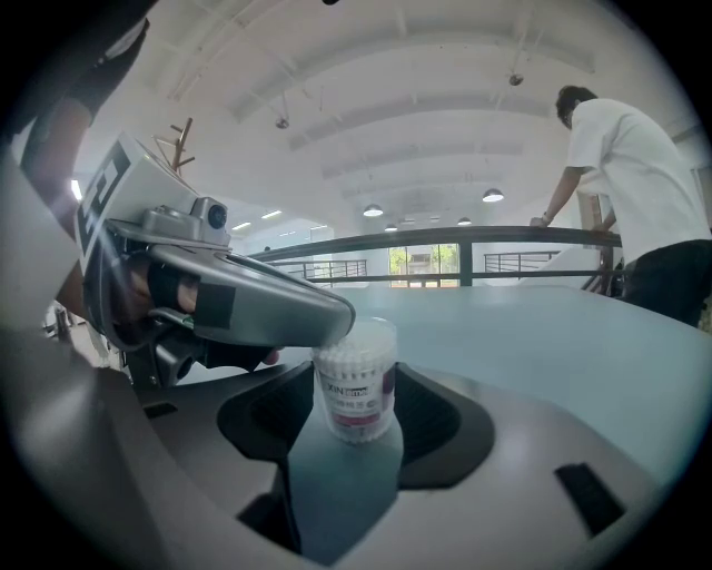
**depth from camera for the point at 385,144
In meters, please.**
Estimated at 3.227 meters.

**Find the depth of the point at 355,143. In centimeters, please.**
Estimated at 319.9 centimeters.

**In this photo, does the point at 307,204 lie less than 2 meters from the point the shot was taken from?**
no

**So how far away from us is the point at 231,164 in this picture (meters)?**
Estimated at 2.279 meters.

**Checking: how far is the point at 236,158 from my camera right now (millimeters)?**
About 2293 millimeters from the camera.

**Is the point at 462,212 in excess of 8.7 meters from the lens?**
no

